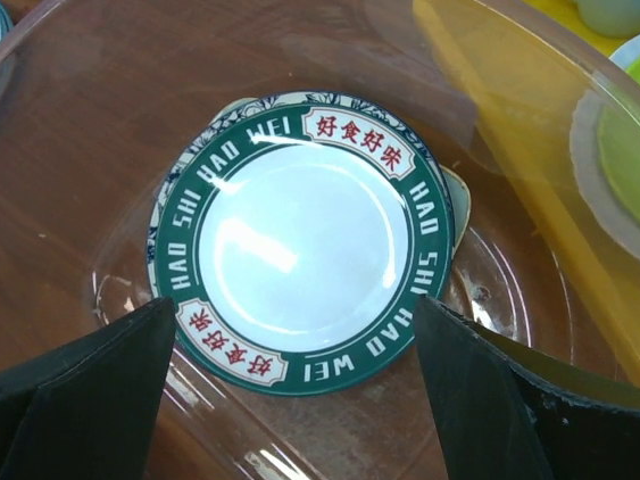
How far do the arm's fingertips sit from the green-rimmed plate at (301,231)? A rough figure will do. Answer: 17 centimetres
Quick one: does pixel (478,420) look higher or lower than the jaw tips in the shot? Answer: lower
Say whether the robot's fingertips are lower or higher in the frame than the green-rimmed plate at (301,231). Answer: lower
